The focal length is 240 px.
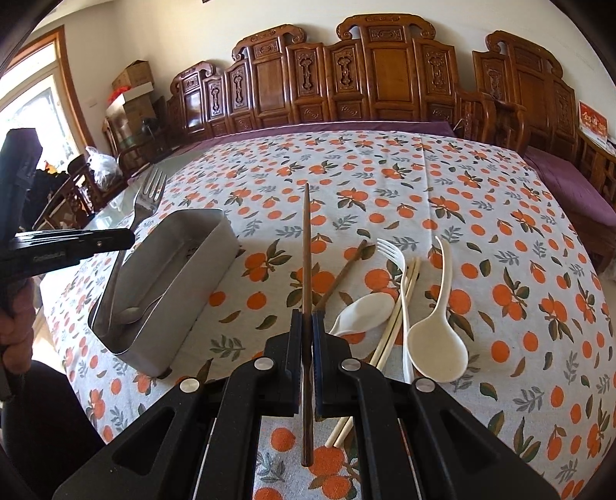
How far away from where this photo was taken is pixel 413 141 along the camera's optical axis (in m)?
0.490

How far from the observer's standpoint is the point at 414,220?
280 millimetres

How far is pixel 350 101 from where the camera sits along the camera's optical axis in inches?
42.07

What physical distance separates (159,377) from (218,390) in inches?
6.96

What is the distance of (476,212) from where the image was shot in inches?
10.62

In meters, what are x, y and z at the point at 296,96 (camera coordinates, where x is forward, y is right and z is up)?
(1.159, -0.064, 0.883)

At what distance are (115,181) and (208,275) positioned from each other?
74.65 inches

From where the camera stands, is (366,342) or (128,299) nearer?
(366,342)

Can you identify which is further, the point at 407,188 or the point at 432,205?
the point at 407,188

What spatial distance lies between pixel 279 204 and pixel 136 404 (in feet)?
1.086

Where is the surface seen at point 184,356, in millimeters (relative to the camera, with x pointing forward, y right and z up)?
(194, -121, -103)

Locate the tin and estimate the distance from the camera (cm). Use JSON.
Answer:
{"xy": [181, 277], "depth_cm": 20.3}

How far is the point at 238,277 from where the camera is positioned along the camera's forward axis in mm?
261

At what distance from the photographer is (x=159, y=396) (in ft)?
0.530

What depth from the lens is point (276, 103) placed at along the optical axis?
4.019ft

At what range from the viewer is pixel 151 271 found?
0.282 metres

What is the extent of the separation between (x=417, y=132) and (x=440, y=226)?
81.7cm

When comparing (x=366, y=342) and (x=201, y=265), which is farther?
(x=201, y=265)
